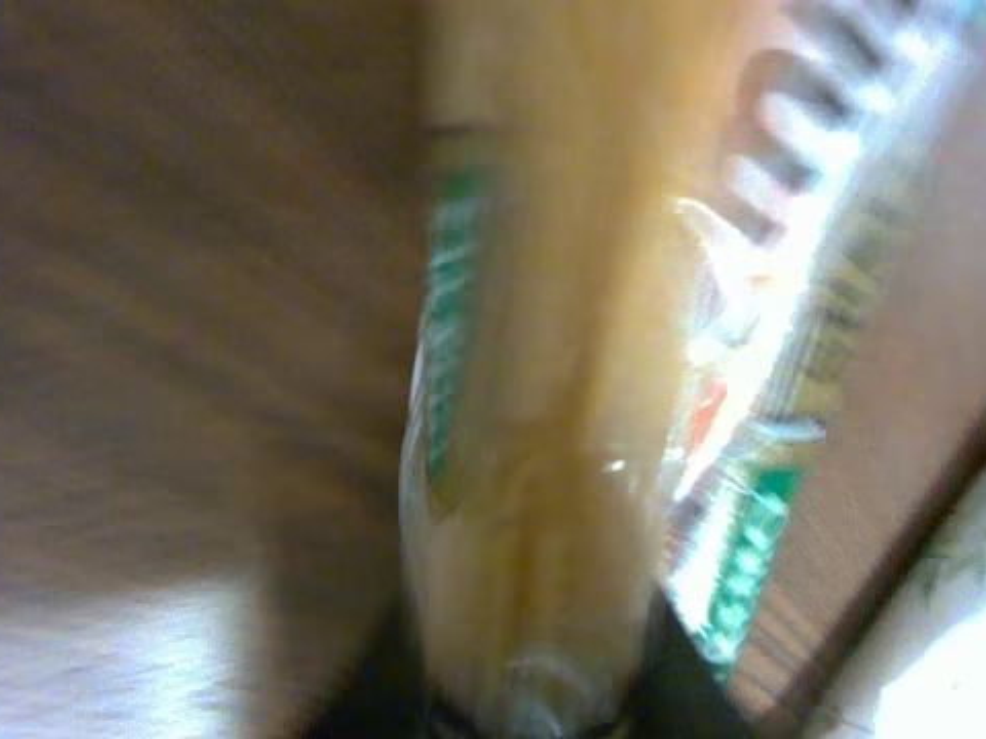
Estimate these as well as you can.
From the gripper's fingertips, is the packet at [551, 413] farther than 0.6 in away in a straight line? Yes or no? Yes
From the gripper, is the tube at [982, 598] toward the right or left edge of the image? Right
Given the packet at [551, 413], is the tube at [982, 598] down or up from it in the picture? Down
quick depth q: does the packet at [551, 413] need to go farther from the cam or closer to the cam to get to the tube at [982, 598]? Farther
